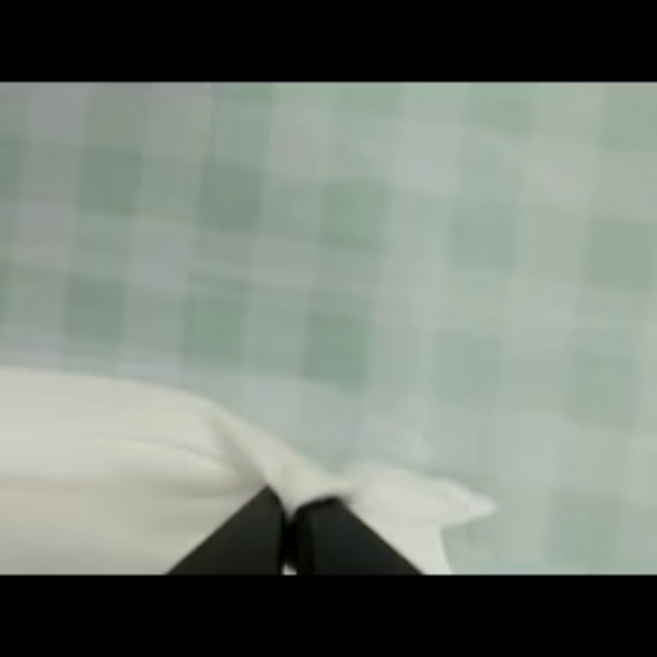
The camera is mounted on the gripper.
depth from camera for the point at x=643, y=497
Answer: 39.9 cm
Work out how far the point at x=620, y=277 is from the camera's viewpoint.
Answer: 40.4 cm
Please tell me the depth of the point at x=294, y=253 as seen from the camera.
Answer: 42.4 cm
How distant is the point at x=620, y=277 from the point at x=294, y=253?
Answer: 19.7 cm
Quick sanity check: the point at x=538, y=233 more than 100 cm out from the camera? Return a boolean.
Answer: False
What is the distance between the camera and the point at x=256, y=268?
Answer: 42.6 cm
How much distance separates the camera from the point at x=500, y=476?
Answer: 40.8 cm
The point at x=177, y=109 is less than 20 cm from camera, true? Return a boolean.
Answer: False
